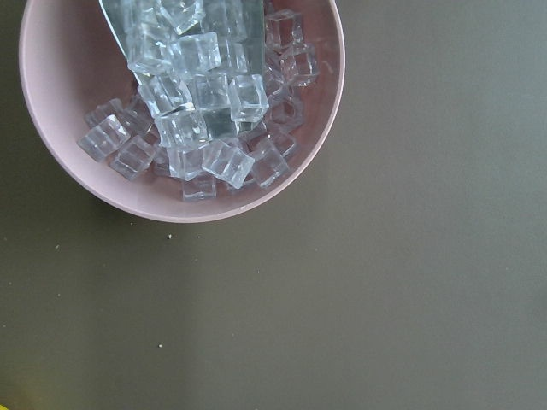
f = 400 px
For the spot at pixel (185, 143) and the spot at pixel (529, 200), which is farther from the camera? spot at pixel (529, 200)
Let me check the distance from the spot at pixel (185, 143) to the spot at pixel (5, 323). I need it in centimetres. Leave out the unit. 24.9
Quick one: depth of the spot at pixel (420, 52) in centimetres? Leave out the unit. 33.8
